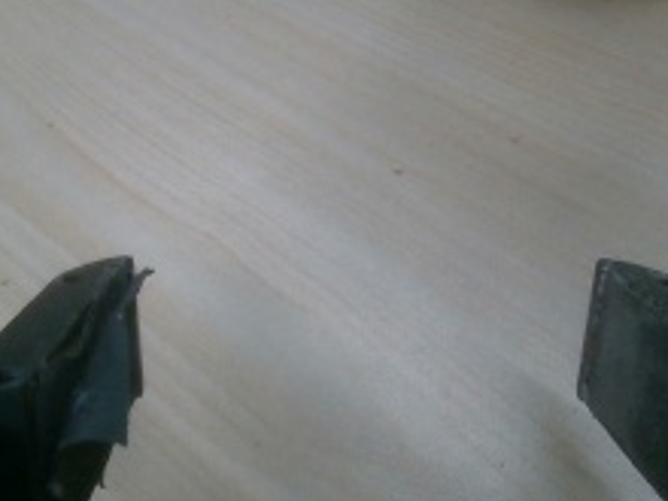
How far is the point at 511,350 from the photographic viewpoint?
0.127 m

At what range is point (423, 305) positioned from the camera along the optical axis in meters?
0.133

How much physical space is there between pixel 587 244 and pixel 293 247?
0.060 metres

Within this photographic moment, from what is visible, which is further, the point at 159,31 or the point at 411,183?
the point at 159,31

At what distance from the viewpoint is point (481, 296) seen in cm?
13.2

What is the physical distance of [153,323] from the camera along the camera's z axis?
0.136m

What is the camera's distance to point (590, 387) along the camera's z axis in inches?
4.42

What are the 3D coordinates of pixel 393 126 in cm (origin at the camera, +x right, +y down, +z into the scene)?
(1.4, -2.9, 15.6)

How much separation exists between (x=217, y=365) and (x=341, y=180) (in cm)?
5.0

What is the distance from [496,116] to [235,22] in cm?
7.5

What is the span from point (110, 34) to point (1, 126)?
0.039 metres

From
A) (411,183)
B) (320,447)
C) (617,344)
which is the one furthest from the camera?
(411,183)

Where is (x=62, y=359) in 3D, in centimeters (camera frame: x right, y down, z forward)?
(-2.9, 1.2, 6.9)

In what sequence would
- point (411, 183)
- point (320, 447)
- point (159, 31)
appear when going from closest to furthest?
1. point (320, 447)
2. point (411, 183)
3. point (159, 31)

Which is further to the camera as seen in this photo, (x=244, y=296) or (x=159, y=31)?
(x=159, y=31)

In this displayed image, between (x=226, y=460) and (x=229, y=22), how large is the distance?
116 millimetres

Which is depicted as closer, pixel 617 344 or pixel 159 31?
pixel 617 344

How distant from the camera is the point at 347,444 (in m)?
0.120

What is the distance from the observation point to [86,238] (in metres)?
0.148

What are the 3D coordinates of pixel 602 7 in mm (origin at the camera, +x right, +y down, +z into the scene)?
(67, -61, 168)

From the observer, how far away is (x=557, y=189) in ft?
0.469

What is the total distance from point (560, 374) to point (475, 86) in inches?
2.84

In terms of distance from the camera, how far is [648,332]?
0.081 meters
